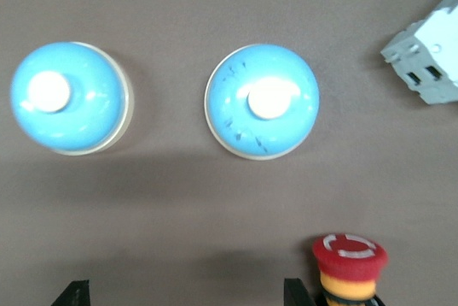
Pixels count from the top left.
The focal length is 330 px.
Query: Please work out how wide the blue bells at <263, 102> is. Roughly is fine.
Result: 6 centimeters
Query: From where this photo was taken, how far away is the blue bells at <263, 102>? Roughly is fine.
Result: 16 centimeters
